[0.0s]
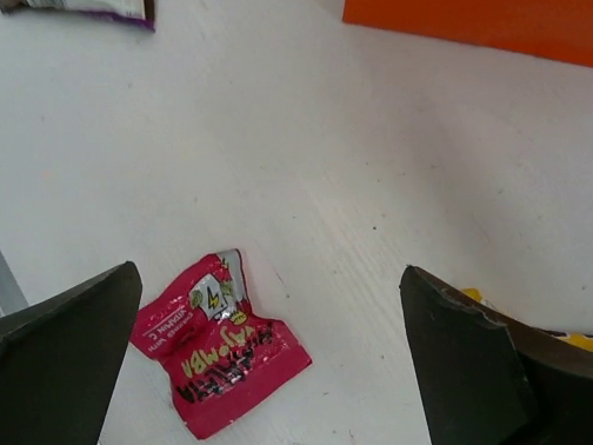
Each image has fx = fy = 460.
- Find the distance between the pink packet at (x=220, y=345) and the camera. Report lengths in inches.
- approximately 11.3 inches
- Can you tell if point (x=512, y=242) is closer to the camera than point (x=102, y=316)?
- nope
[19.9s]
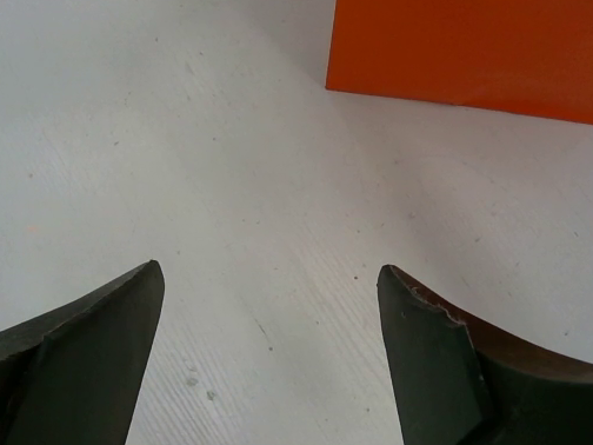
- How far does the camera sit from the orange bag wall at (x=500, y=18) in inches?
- approximately 9.7 inches
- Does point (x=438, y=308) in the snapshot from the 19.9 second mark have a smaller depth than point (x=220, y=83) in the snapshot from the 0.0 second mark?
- yep
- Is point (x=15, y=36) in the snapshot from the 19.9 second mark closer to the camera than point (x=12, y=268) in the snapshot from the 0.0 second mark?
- nope
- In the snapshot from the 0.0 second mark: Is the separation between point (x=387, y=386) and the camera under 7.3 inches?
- nope
